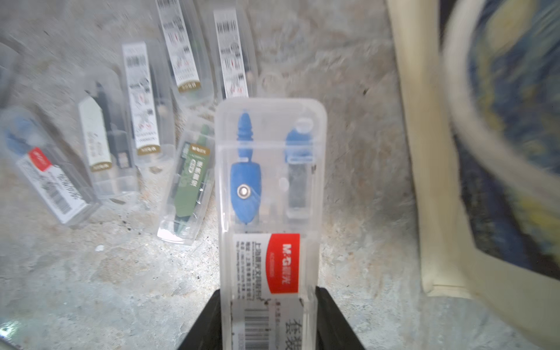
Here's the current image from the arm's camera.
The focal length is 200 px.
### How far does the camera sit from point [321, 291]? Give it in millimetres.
around 87 millimetres

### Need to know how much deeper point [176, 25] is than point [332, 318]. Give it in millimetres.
around 143 millimetres

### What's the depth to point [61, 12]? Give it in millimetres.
around 229 millimetres

